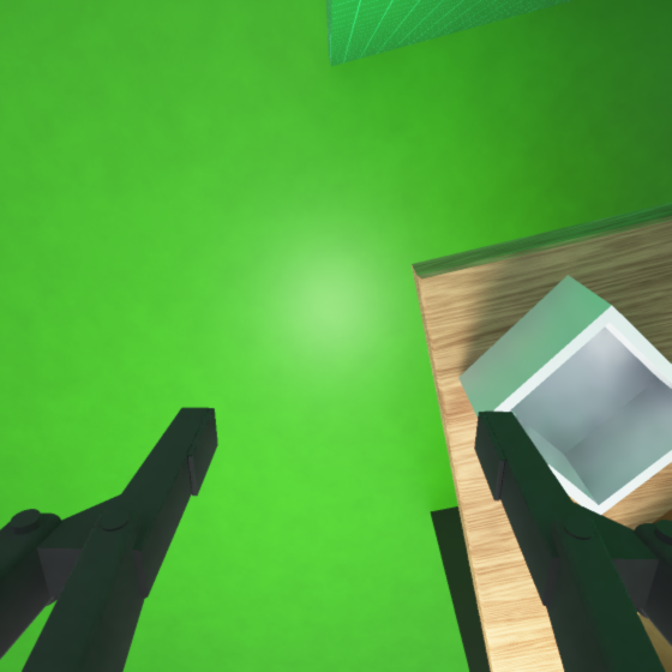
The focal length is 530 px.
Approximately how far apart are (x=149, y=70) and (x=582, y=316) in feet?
3.025

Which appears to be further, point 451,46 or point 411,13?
point 451,46

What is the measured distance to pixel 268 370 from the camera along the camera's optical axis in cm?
116.7

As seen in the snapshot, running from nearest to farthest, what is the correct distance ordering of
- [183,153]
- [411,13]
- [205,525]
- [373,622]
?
[411,13] → [183,153] → [205,525] → [373,622]

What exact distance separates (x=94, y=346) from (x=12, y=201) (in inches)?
12.68

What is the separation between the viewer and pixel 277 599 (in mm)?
1436

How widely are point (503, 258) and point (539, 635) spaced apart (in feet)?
1.049

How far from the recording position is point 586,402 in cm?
34.3

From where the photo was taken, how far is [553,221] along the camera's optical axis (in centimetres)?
104.5

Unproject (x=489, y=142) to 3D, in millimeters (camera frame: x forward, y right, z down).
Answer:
(987, 284, -360)

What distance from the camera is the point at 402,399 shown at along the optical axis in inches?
47.16

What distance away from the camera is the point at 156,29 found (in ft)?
2.988

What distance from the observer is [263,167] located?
1.001 meters

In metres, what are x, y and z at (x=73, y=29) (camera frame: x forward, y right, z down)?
(0.910, -0.448, -0.524)

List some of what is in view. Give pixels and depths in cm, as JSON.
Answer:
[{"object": "bin", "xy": [587, 399], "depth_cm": 34.2}]

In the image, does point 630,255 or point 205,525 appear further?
point 205,525

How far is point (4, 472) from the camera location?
4.153 feet

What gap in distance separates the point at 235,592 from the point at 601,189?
4.287ft
